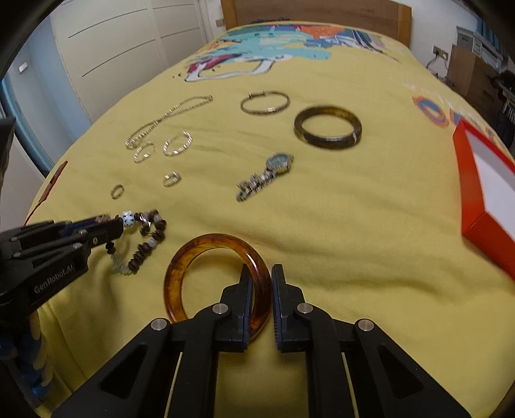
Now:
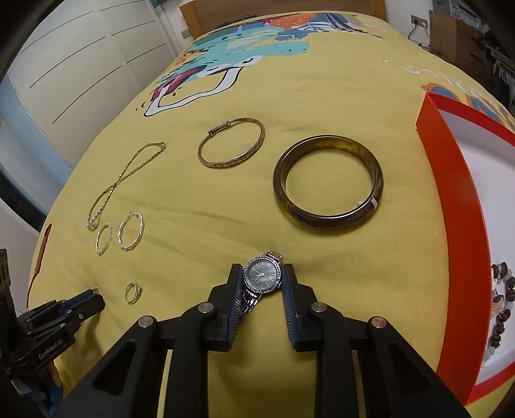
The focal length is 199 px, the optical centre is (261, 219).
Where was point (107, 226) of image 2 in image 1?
[151, 144]
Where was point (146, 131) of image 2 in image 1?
[189, 90]
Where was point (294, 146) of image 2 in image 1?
[308, 107]
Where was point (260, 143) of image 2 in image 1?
[286, 105]
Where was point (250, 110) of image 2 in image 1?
[280, 88]
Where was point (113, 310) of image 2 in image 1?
[145, 194]
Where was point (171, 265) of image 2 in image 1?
[214, 158]
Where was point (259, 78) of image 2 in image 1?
[288, 70]
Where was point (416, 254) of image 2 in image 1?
[381, 167]
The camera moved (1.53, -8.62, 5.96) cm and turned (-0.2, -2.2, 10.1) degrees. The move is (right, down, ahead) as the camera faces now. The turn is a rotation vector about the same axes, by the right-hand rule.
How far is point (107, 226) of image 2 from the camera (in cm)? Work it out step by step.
In image 1: (151, 144)
Lens distortion: too large to triangulate
Depth ≈ 18.0 cm
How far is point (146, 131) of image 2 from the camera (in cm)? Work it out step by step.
In image 1: (189, 90)
Lens distortion: too large to triangulate
Depth ≈ 26.7 cm
